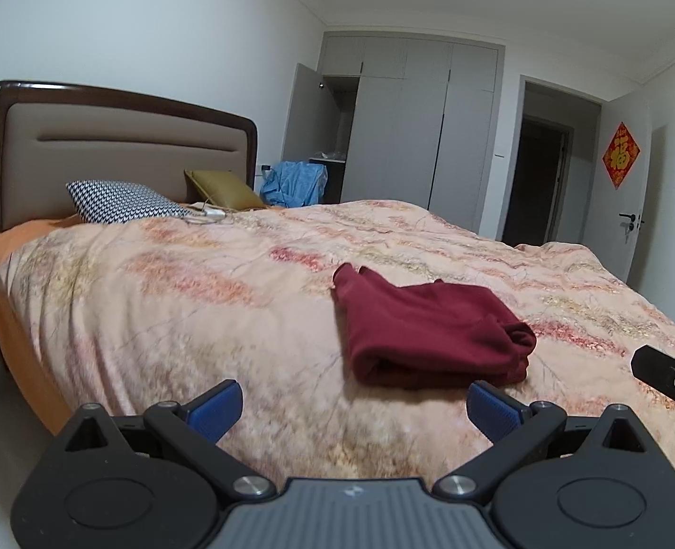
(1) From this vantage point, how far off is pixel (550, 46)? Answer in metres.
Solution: 2.30 meters
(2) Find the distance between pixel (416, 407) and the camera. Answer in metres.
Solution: 0.31 meters
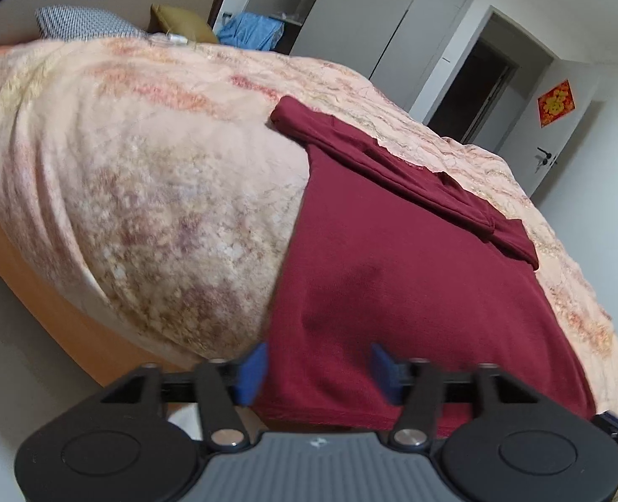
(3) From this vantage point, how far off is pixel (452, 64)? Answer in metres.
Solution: 2.36 meters
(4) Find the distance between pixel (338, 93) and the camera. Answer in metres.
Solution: 1.07 meters
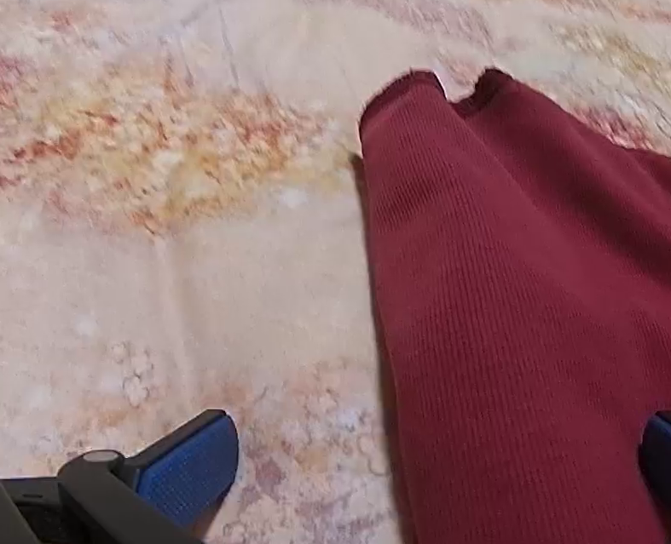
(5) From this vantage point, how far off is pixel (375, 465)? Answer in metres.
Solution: 0.15 meters
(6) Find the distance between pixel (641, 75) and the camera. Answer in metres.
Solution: 0.47 meters
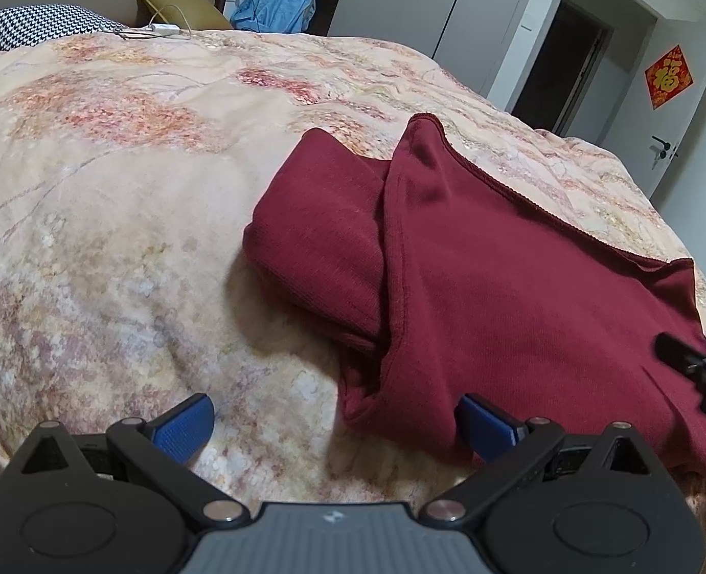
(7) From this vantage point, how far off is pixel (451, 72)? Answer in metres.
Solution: 2.47 meters
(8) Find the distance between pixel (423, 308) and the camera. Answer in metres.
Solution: 0.16 meters
